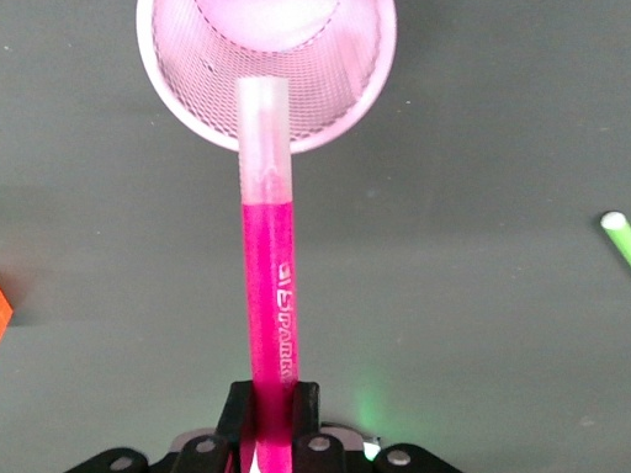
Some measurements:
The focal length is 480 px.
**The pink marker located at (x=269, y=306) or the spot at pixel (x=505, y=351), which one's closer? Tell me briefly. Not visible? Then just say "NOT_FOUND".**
The nearer one is the pink marker located at (x=269, y=306).

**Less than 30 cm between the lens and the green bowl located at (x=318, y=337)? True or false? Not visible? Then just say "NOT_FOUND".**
NOT_FOUND

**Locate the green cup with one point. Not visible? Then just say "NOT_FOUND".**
NOT_FOUND

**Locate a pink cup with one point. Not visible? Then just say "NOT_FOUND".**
(x=173, y=85)

